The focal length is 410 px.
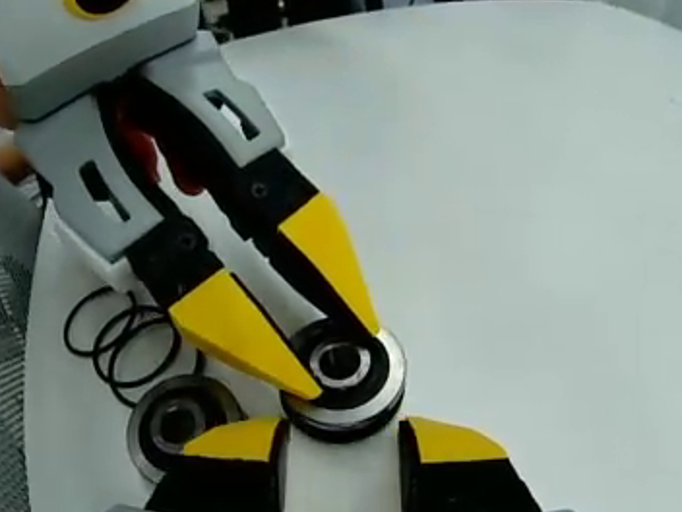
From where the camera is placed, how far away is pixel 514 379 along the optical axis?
0.448 feet

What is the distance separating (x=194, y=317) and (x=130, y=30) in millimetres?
88

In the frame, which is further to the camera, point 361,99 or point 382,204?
point 361,99

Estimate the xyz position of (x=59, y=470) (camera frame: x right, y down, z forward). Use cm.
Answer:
(-11.0, 8.8, 11.8)

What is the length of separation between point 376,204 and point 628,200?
15.2 cm

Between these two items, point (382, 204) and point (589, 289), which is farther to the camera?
point (382, 204)

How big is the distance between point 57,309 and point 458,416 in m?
0.20

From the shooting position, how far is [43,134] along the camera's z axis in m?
0.10

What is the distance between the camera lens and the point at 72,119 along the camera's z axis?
0.11 meters

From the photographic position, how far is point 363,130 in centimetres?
27.4

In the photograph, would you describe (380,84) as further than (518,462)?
Yes

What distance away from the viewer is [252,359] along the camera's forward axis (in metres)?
0.11

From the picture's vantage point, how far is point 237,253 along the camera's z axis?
0.20 meters

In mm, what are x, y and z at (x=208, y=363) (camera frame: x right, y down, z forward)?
(-52, 43, 154)

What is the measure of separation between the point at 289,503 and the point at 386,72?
1.147 ft

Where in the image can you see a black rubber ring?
(123, 346)

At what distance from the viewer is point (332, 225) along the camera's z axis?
5.11 inches

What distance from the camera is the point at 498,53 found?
38.7cm
